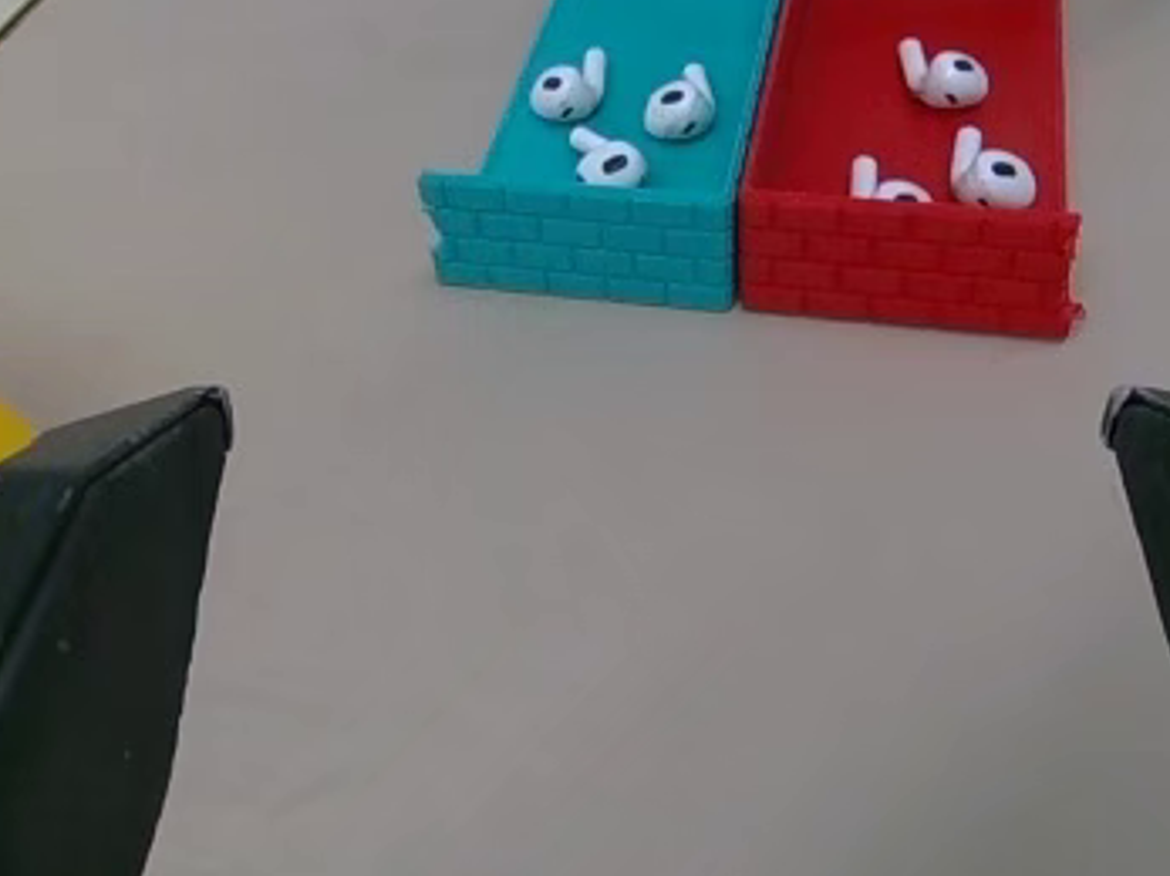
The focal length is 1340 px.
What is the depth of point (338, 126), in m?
0.370
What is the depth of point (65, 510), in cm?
7.3
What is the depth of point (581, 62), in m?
0.375
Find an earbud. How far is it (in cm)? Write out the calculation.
Location: (952, 79)
Opposite edges: (902, 66), (987, 91)
Apparent size = √((987 - 902)² + (91 - 66)²) = 89 px
Actual size ≈ 2.2 cm
Distance = focal length · actual size / apparent size = 1340 · 2.2 / 89 = 33.1 cm
